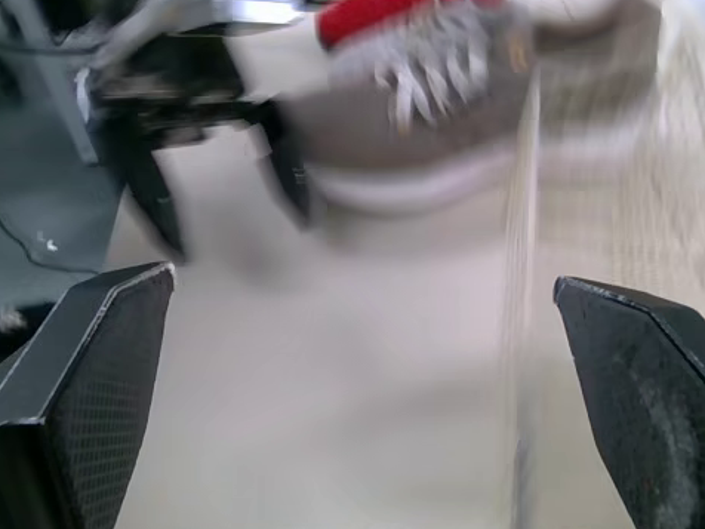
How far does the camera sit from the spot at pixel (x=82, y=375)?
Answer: 6.5 centimeters
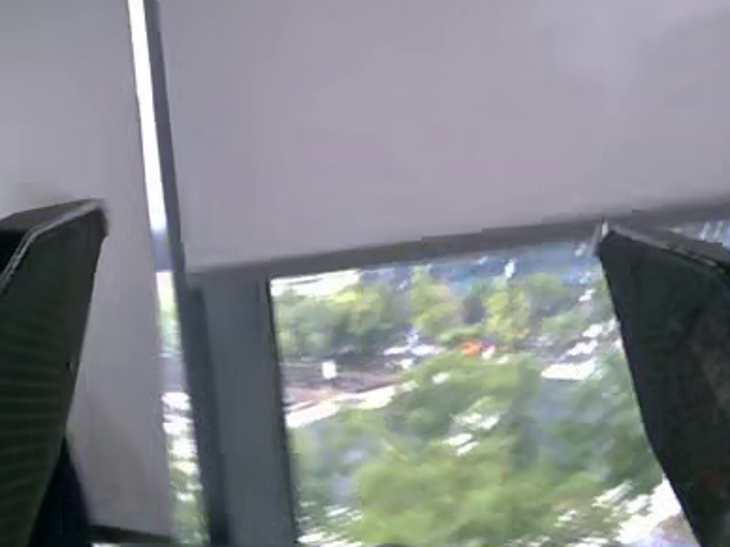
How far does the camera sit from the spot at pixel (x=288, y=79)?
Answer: 91.3 centimeters
